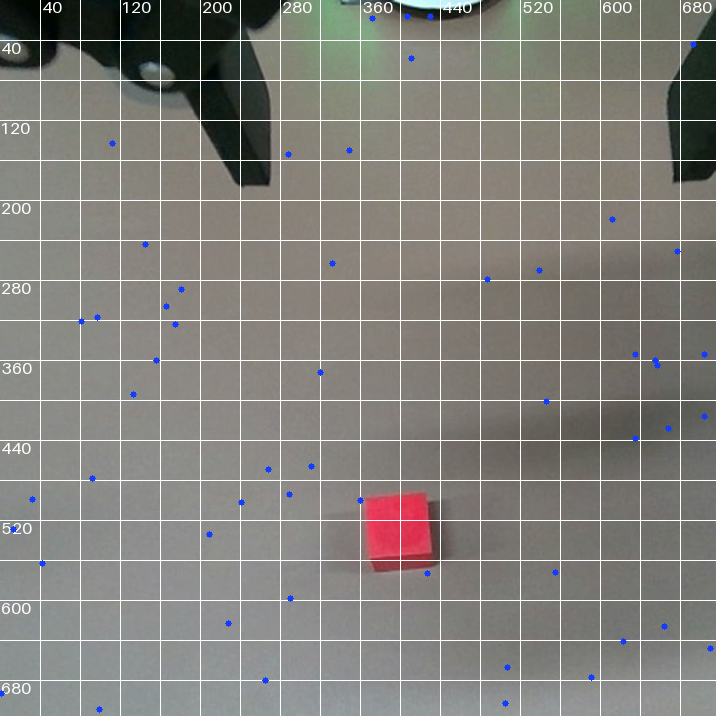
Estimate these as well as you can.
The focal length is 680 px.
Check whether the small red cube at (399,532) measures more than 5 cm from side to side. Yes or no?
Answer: No
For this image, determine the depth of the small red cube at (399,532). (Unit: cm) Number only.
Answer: 37.8
